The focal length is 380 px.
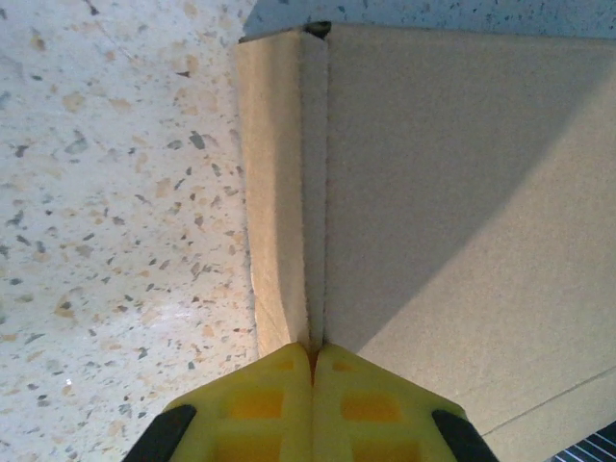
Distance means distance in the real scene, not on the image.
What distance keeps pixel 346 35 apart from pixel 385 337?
73 mm

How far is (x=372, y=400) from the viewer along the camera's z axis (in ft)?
0.227

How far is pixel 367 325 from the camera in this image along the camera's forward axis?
96mm

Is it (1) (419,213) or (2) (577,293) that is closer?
(1) (419,213)

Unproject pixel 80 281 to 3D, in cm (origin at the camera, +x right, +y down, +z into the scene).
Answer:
(-5.5, 1.2, 8.9)

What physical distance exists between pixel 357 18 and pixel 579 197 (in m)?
0.090

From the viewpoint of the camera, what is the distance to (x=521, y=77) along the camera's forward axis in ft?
0.293

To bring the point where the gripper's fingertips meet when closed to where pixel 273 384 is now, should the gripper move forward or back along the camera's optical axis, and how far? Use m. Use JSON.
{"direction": "back", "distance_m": 0.022}

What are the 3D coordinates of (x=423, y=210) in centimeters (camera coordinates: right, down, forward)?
(2.8, -0.5, 9.0)

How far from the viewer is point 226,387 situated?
7.0 cm

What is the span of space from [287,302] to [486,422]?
112 mm

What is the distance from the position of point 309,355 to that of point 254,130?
5.6cm

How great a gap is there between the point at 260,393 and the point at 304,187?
0.132 feet

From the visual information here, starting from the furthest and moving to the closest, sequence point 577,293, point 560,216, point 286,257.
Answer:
point 577,293 → point 560,216 → point 286,257

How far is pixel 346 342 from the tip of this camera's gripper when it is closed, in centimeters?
1.1

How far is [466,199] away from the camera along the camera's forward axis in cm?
9.5

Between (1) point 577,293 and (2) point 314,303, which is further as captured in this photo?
(1) point 577,293

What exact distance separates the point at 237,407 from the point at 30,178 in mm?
63

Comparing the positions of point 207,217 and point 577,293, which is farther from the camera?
point 577,293

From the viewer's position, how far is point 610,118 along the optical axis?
0.111m

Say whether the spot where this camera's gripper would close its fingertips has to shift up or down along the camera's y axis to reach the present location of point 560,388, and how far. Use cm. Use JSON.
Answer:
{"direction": "down", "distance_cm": 3.8}

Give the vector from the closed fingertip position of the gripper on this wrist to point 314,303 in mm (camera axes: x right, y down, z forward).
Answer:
(0, -18, -8)

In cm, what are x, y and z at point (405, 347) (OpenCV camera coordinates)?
(2.8, 3.3, 10.6)

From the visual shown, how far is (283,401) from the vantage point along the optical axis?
0.068m

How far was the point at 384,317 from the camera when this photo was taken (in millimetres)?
97

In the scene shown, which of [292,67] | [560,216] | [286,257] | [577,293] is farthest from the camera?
[577,293]

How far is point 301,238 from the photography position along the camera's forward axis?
3.12 inches
